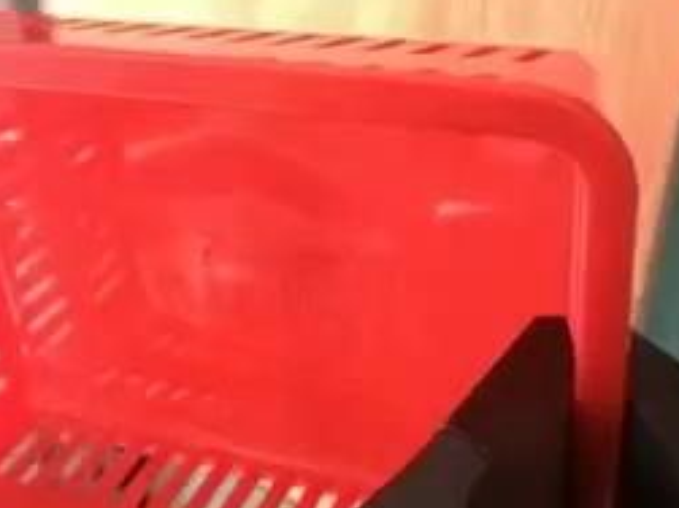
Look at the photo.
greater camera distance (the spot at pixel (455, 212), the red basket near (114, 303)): The red basket near (114, 303)
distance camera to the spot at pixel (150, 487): 18.9 cm
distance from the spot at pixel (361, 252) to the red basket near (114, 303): 5.9 cm
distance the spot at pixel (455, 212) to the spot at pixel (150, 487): 8.6 cm
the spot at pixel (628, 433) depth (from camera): 7.8 cm
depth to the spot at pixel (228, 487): 18.8 cm
